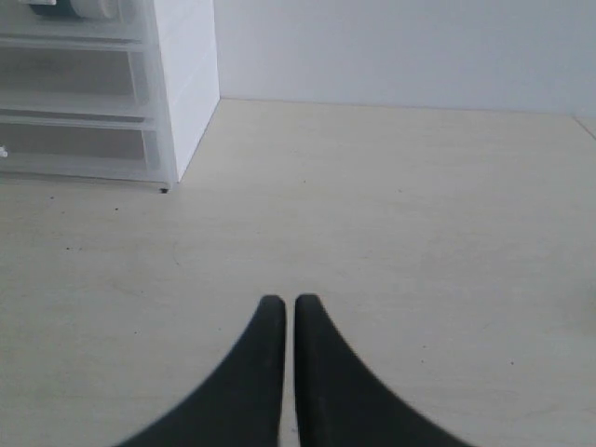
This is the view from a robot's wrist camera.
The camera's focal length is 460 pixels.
nearer item, the spot at pixel [436, 37] vs the spot at pixel [248, 276] = The spot at pixel [248, 276].
nearer item, the spot at pixel [521, 324] vs the spot at pixel [411, 116] = The spot at pixel [521, 324].
nearer item, the spot at pixel [304, 222] vs the spot at pixel [537, 340] = The spot at pixel [537, 340].
the spot at pixel [584, 374] range from camera = 312 mm.
line length the spot at pixel [537, 340] to the spot at pixel [436, 37] = 420 mm.
